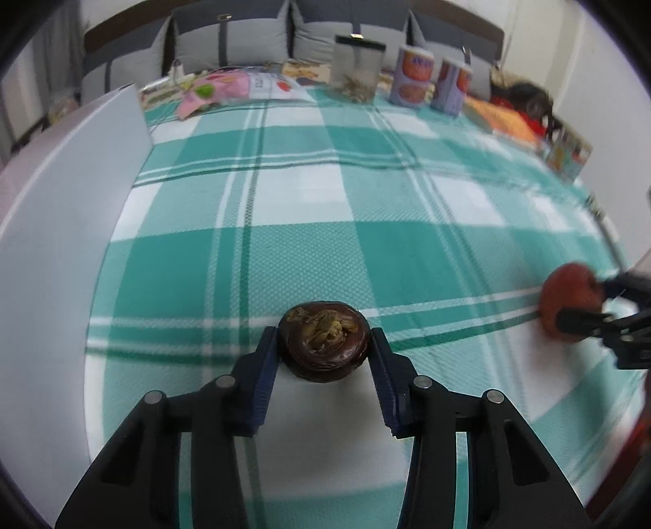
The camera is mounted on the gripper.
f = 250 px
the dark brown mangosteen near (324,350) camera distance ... 10.8 centimeters
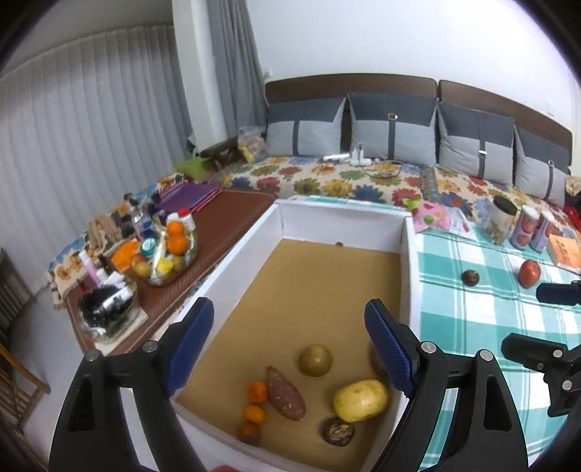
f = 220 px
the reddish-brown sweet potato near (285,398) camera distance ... 23.0 centimeters
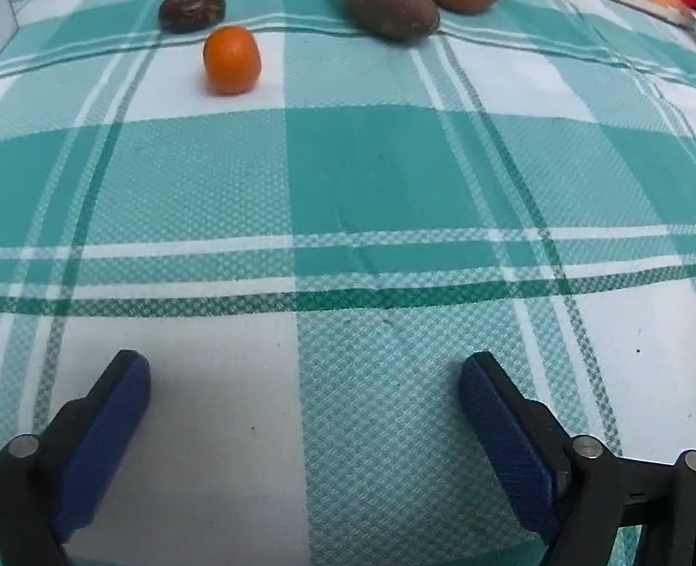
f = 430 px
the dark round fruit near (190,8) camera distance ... 21.0 centimeters
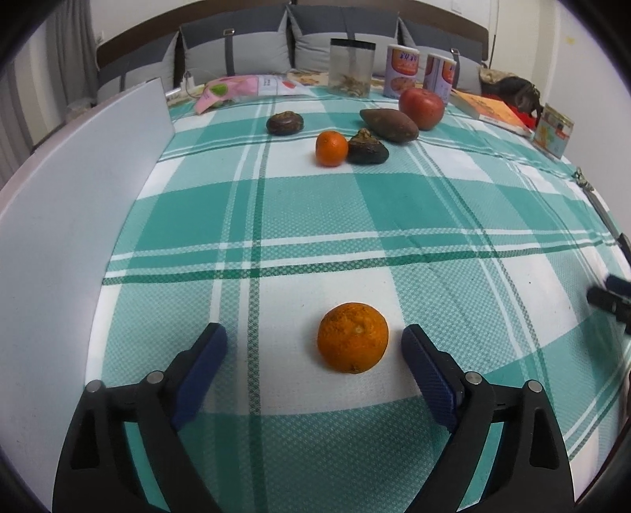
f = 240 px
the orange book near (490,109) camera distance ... 38.0 centimeters
